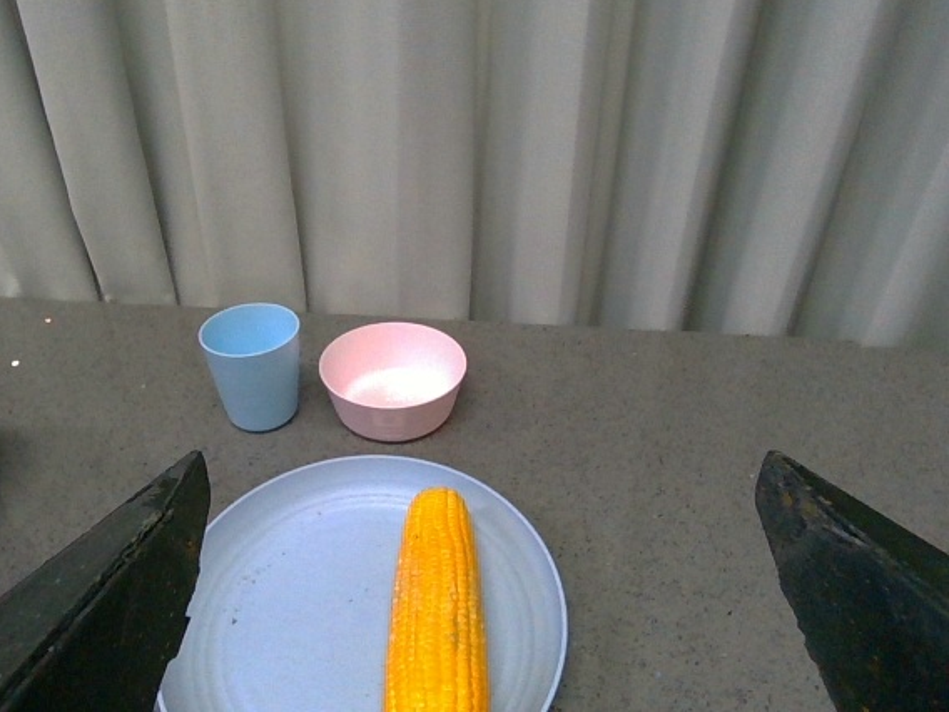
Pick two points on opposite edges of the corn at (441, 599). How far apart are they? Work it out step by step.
True size ≈ 4.7 cm
Opposite edges: (393, 599), (480, 599)
Size in pixels = 480 - 393 = 87 px
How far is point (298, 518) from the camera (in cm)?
44.5
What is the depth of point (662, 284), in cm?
66.0
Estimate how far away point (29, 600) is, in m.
0.068
